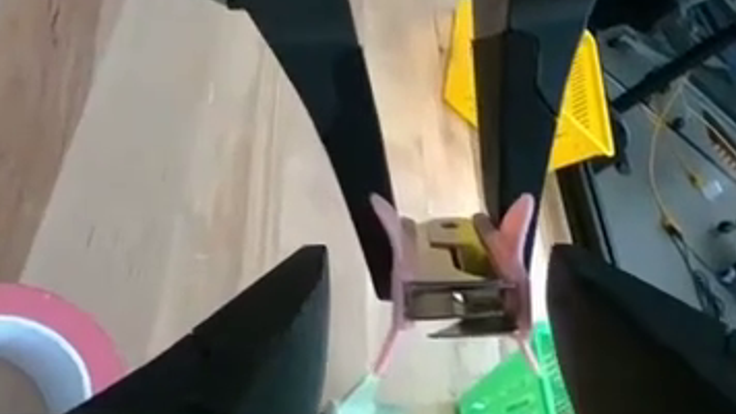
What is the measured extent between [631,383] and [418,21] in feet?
1.353

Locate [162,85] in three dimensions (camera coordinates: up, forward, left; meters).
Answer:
(0.050, 0.276, 0.085)

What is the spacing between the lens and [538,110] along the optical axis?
0.123m

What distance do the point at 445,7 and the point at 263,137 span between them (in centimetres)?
25.9

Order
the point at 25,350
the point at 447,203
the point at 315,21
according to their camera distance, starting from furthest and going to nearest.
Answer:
1. the point at 447,203
2. the point at 25,350
3. the point at 315,21

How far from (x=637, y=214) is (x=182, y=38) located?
9.393 ft

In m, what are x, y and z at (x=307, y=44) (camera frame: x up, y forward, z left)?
(0.029, 0.117, 0.011)

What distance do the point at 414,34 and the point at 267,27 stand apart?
1.145ft

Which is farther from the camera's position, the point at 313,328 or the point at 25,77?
the point at 25,77

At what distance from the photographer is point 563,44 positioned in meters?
0.119

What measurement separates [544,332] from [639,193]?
2.982m

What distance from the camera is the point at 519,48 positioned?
0.391ft

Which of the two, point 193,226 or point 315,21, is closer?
point 315,21

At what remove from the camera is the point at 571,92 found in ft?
1.598

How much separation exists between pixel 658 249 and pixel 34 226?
296.3 centimetres

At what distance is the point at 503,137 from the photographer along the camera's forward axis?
125mm

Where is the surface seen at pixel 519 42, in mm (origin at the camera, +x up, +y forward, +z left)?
(30, 119, -28)

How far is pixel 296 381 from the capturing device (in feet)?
0.274

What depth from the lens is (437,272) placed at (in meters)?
0.112

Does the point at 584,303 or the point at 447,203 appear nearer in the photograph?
the point at 584,303

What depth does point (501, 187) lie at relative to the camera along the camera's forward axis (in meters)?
0.127

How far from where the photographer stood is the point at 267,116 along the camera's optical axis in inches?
12.24

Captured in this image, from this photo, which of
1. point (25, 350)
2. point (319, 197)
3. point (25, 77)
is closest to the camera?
point (25, 350)
